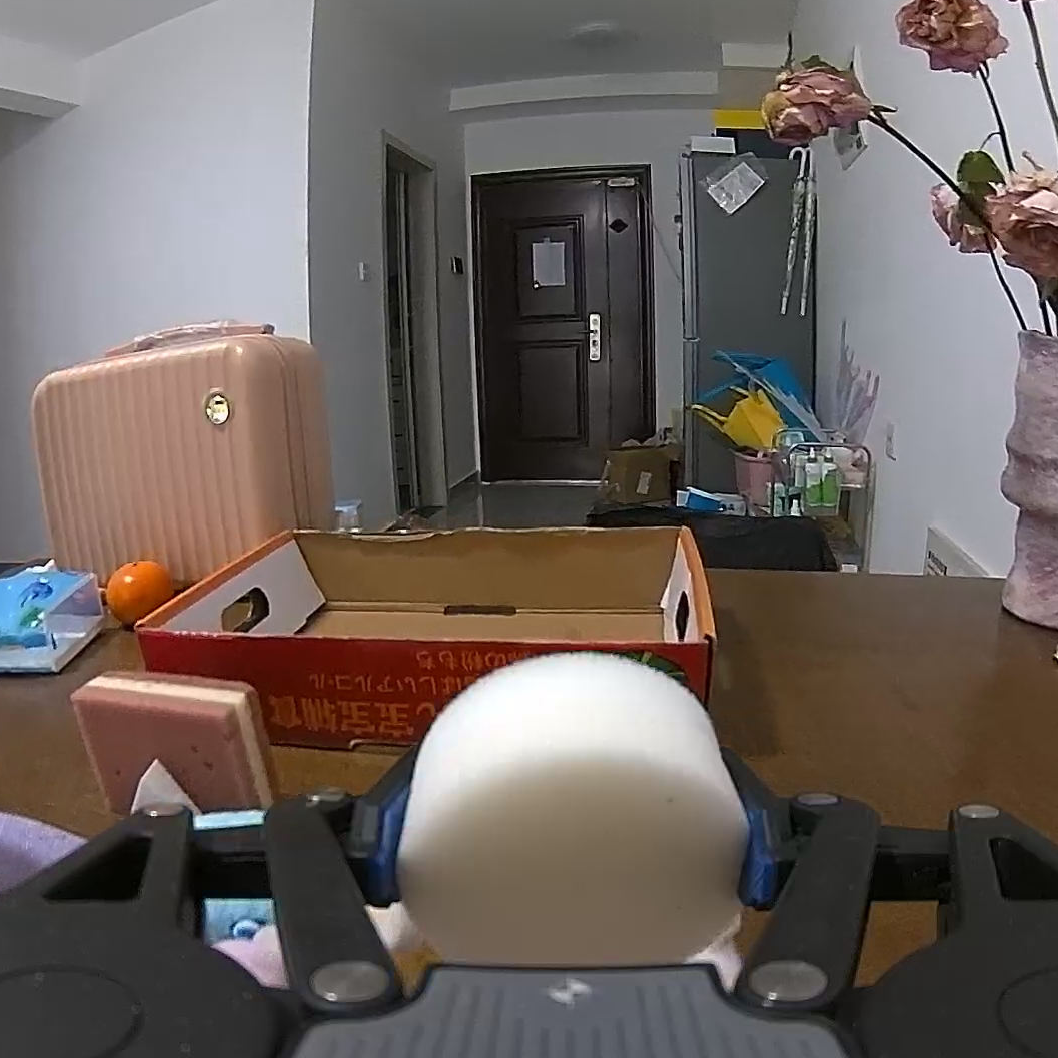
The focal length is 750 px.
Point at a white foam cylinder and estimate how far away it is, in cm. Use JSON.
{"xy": [572, 807], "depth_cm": 9.5}
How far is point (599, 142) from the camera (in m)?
4.127
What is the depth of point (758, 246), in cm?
272.7
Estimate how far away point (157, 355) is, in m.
0.564
